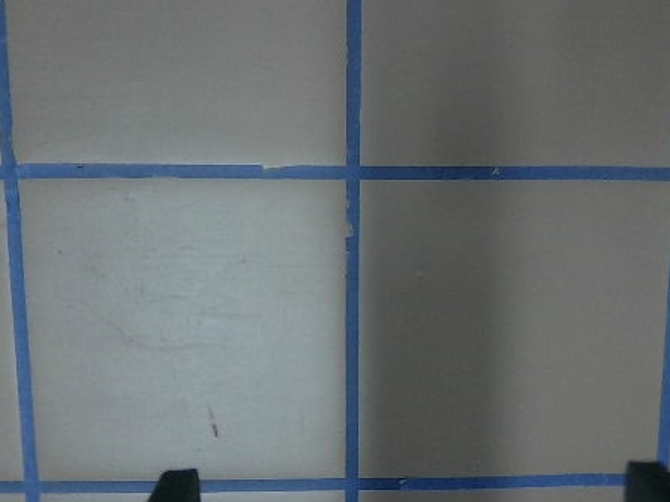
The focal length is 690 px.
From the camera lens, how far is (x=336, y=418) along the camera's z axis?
527mm

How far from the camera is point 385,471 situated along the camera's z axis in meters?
0.54

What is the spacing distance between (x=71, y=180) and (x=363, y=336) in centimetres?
23.7

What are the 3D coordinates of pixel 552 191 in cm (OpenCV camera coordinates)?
(15.7, -4.3, 49.8)

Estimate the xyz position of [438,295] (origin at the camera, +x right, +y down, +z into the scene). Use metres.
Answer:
(0.076, 0.033, 0.511)

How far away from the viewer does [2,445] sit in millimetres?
528

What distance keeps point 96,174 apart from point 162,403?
0.574ft

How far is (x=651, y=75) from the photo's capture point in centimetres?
48.5

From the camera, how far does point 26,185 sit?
0.49 metres

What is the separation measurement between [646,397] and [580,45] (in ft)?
0.88

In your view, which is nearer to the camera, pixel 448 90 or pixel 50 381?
pixel 448 90

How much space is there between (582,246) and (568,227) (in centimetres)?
1.8

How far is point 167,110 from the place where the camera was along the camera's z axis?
1.595 feet

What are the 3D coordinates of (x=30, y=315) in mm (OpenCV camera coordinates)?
(-220, 47, 511)

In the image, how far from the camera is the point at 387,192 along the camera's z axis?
1.633 ft

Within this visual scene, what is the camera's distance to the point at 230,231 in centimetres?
50.2

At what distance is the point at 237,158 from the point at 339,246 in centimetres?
9.6

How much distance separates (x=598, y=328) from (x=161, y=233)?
1.082 feet

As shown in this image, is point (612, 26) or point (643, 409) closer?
point (612, 26)

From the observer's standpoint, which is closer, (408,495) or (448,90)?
(448,90)

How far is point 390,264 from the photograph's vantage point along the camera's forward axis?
0.51 metres
